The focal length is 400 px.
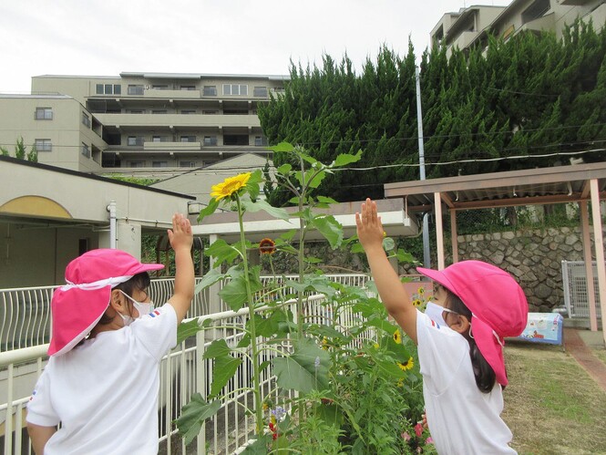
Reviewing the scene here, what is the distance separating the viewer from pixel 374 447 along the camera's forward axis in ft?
6.05

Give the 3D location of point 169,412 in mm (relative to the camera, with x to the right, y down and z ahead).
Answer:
(-668, 922, 2014)

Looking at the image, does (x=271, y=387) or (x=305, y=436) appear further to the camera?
(x=271, y=387)

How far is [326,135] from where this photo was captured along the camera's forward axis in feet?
43.5

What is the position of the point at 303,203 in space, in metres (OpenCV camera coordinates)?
(0.00, -0.11, 1.80)

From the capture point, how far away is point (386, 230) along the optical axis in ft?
30.3

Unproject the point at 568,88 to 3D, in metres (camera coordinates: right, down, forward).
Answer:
(7.63, -3.99, 11.63)

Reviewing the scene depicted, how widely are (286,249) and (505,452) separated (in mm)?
1039

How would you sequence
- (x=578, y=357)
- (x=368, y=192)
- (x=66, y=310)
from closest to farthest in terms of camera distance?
1. (x=66, y=310)
2. (x=578, y=357)
3. (x=368, y=192)

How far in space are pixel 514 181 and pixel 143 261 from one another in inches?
611

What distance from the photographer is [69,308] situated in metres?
1.15

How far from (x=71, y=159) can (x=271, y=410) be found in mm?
32702

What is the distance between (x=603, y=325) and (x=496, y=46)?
10221 millimetres

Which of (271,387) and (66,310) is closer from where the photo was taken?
(66,310)

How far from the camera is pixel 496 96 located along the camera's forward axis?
41.0 ft

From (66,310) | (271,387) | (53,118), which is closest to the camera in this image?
(66,310)

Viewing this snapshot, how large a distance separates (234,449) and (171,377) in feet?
1.97

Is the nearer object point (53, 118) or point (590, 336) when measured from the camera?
point (590, 336)

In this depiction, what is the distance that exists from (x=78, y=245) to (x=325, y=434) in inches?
489

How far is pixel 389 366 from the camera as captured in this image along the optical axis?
61.1 inches

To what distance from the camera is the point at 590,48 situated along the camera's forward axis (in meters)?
11.7

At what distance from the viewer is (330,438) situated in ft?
4.49

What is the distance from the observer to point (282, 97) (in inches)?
600
